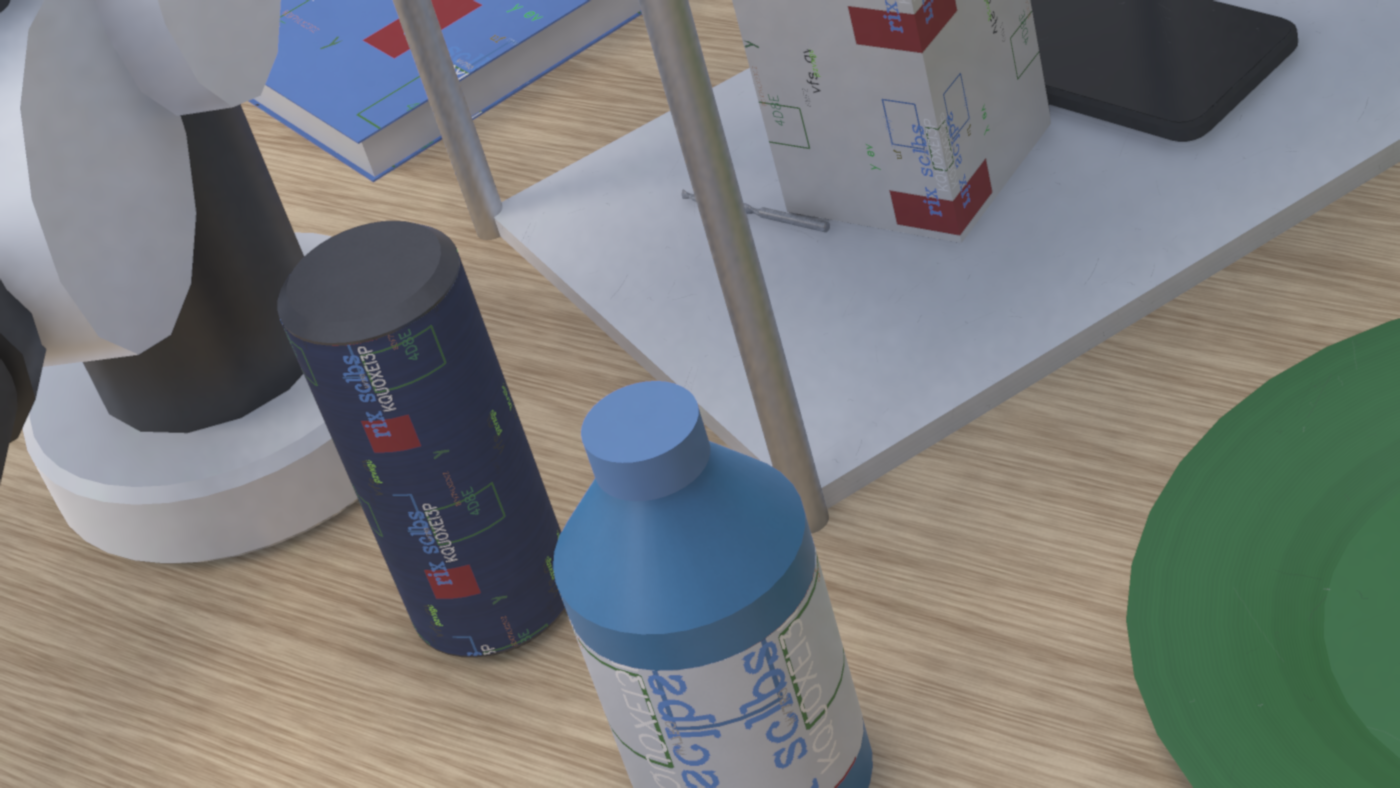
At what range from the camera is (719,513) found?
0.619 m

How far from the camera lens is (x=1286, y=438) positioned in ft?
2.411

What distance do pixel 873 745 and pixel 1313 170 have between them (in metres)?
0.270

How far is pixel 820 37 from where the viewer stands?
819 mm

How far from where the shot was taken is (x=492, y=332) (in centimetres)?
88.8

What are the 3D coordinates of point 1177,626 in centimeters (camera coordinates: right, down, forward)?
(13.1, 6.4, 68.7)

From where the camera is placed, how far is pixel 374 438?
70.2 centimetres

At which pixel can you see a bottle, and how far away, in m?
(704, 608), 0.616 m

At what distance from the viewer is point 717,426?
2.660 feet

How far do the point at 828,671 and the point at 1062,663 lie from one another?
8.7 cm

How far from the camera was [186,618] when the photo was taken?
2.653 ft

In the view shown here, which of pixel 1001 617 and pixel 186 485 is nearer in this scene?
pixel 1001 617

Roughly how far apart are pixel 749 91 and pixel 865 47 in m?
0.144

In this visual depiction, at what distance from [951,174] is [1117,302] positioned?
7.2cm

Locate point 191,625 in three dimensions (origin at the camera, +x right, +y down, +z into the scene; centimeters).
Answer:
(-16.4, 7.5, 80.5)

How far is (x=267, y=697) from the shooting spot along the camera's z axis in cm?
77.2

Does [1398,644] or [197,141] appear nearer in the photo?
[1398,644]

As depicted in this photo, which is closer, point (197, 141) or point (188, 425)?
point (197, 141)
